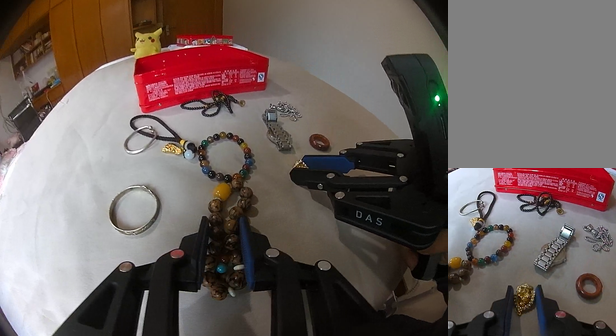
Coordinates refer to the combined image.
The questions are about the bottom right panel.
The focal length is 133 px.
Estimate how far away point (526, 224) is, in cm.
18.9
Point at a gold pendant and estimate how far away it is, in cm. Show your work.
Position in the image: (524, 299)
Edges: (524, 283), (524, 313)
Size in the image = 313 - 283 = 30 px
Physical size ≈ 2.8 cm
Distance = focal length * physical size / size in the image = 133 * 2.8 / 30 = 12.4 cm
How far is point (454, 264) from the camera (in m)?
0.139
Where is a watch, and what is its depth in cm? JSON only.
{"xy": [554, 250], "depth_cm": 14.9}
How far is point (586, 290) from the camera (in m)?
0.125
